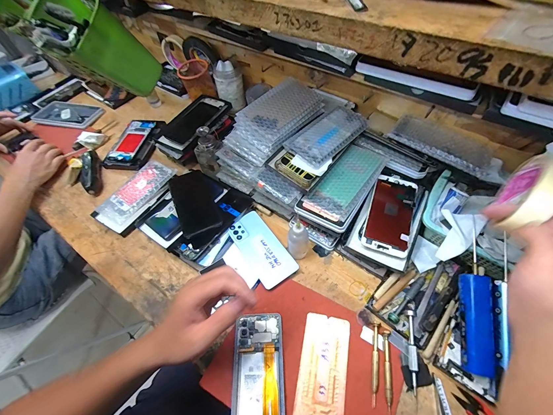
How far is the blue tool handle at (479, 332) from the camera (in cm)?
37.3
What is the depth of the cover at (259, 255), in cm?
50.1
